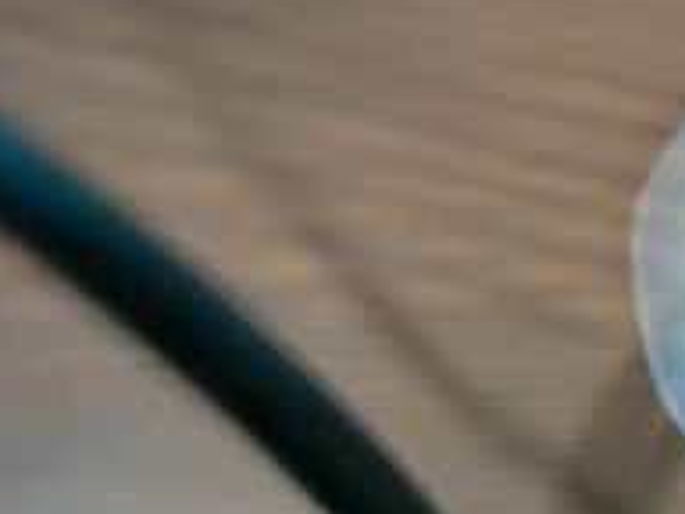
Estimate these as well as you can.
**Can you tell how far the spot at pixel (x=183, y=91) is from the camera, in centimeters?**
Depth: 29.8 cm.

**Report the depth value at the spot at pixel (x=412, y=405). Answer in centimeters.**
I'd estimate 31.2 cm.

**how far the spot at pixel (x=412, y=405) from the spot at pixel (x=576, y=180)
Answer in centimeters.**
Roughly 8.0 cm.

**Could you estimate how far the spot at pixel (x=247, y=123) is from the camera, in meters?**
Depth: 0.302 m.

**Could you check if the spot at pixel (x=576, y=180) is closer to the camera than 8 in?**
no

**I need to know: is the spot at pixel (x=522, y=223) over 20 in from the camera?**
no

